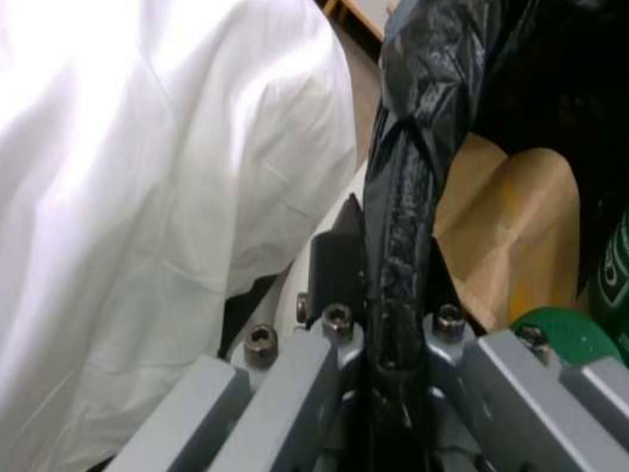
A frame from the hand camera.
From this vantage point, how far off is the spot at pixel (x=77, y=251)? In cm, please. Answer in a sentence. Measured from the camera, the spot at pixel (x=77, y=251) is 15.9cm away.
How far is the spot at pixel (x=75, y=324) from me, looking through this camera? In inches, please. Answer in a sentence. From where the picture was taken, the spot at pixel (x=75, y=324) is about 6.7in away.
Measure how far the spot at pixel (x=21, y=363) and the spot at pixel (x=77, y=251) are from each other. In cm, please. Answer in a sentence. The actual distance between the spot at pixel (x=21, y=363) and the spot at pixel (x=77, y=251) is close to 3.6cm.
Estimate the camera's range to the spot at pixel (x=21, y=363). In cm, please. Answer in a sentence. Measured from the camera, the spot at pixel (x=21, y=363) is 14.8cm away.
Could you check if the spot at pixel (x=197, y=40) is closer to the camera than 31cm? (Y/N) Y
